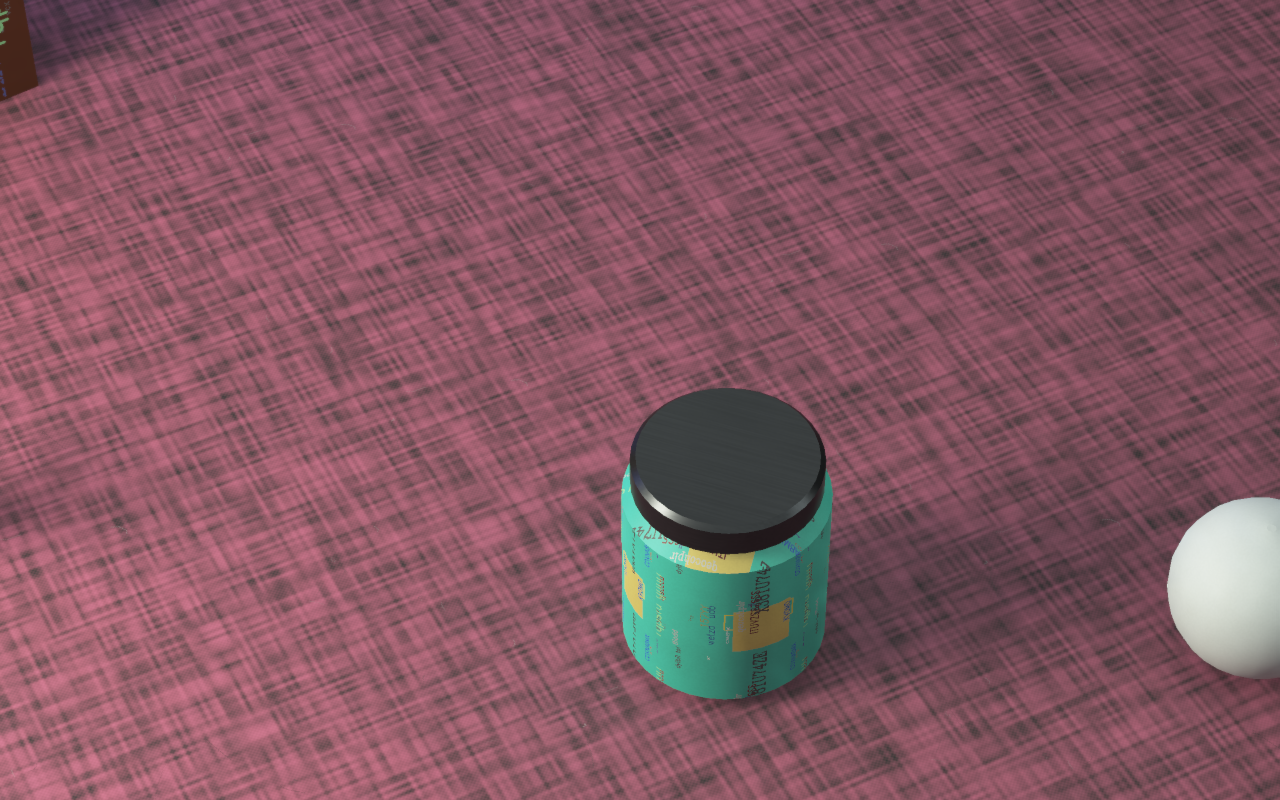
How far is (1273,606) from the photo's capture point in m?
1.201

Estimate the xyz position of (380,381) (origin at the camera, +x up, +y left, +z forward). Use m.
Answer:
(0.007, 0.104, 1.352)

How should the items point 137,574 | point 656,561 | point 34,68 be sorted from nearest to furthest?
point 656,561, point 137,574, point 34,68

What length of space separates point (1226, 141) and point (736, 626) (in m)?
0.380

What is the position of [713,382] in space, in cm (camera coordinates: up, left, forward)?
(0.7, -3.0, 135.2)

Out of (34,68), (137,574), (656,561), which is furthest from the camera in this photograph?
(34,68)

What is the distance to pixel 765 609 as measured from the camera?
120.0 centimetres

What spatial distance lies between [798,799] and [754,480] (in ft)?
0.392

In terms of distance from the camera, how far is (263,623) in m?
1.267

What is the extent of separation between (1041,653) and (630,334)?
0.227 metres

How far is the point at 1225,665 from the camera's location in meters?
1.222

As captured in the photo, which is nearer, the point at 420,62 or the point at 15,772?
the point at 15,772

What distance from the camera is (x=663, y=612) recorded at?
1.210m

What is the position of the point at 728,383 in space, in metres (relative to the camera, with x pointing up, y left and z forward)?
(0.007, -0.036, 1.351)

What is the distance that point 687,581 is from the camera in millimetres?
1189

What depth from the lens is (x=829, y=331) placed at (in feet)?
4.498

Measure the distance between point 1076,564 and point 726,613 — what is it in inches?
6.40

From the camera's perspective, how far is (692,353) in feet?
4.470

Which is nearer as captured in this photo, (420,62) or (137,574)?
(137,574)

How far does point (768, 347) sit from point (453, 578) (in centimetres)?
17.4

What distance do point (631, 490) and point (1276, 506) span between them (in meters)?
0.235

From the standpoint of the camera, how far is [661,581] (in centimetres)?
119.8
